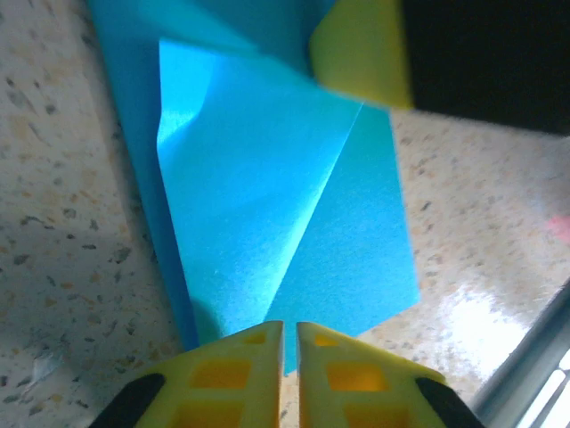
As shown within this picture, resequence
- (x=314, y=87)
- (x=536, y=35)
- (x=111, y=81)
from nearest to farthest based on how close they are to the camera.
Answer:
1. (x=536, y=35)
2. (x=111, y=81)
3. (x=314, y=87)

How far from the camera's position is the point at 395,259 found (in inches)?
5.35

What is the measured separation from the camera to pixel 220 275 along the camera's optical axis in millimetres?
99

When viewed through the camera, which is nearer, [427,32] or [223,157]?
[427,32]

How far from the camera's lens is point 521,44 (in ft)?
0.213

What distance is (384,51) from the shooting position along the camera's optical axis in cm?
8.0

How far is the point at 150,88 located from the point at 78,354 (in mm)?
68

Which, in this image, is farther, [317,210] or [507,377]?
[507,377]

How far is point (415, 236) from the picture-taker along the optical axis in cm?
14.1

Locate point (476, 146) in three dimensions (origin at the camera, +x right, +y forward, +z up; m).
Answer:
(0.090, 0.162, 0.031)

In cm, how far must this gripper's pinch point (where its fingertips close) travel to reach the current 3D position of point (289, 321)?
1.9

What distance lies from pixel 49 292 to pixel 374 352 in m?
0.075

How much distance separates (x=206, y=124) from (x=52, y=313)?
0.060 metres

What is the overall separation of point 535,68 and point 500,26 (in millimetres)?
10

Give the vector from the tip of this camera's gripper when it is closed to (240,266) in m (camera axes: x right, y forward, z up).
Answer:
(-0.014, 0.010, 0.019)

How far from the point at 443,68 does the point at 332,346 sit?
2.55 inches

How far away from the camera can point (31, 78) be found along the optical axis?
7.7cm

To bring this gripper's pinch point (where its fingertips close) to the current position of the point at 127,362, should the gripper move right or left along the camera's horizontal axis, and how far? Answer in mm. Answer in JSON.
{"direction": "left", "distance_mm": 42}

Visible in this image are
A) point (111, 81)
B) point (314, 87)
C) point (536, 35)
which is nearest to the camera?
point (536, 35)

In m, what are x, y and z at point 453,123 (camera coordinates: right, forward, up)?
(0.075, 0.153, 0.040)

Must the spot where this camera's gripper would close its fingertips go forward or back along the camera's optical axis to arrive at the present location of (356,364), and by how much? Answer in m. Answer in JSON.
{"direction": "back", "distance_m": 0.023}

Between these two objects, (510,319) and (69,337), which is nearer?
(69,337)

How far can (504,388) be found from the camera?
17.7cm

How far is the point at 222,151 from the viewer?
3.88 inches

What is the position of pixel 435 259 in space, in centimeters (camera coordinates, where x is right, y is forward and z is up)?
(6.5, 14.8, -2.0)

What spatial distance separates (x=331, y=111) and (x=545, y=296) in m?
0.176

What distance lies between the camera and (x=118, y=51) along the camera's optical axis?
85 mm
